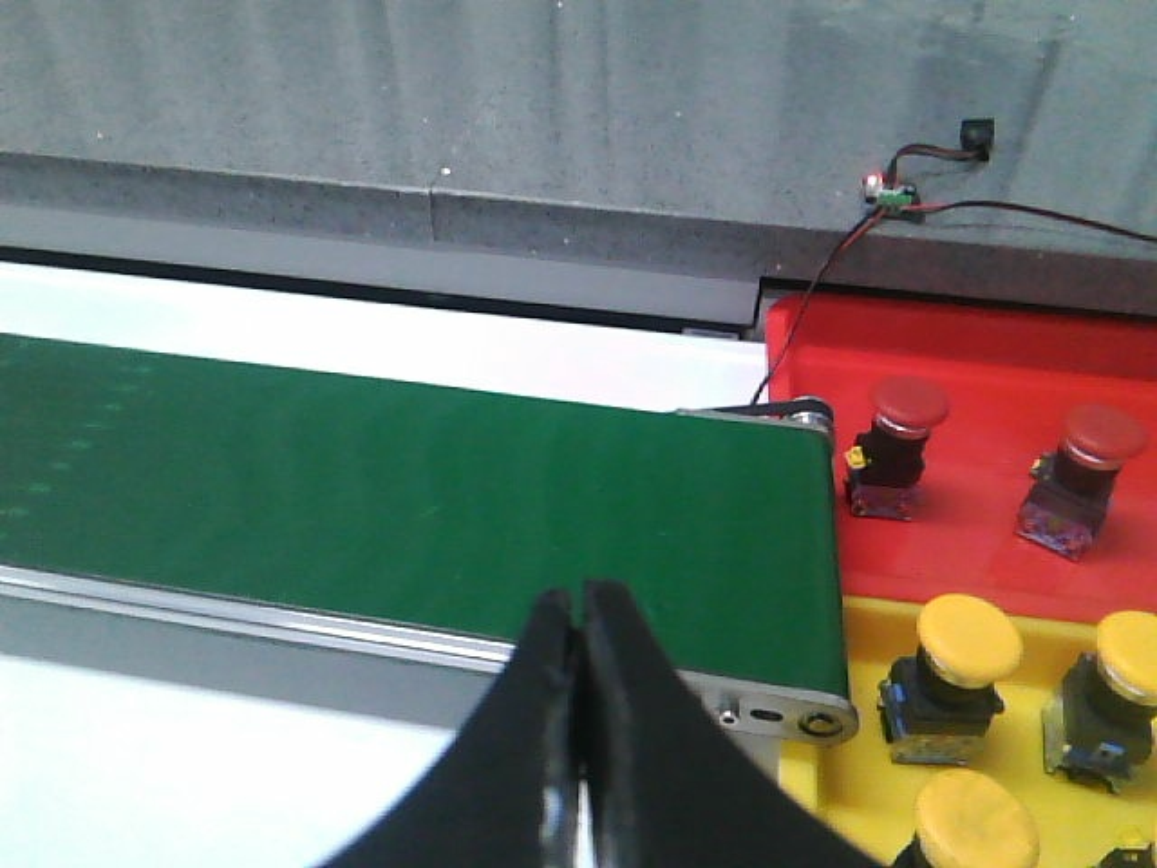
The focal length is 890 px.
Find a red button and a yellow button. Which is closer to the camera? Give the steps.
Red button: pixel (910, 402), depth ≈ 44.5 cm
Yellow button: pixel (973, 823), depth ≈ 28.5 cm
Comparison: 28.5 < 44.5
Closer to the camera: yellow button
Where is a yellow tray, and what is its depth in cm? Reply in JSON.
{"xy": [850, 785], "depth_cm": 37.2}
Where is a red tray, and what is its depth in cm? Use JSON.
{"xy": [1015, 369], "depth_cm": 58.7}
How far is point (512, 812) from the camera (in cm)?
6.6
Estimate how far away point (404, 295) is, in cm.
64.9
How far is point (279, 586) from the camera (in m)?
0.36
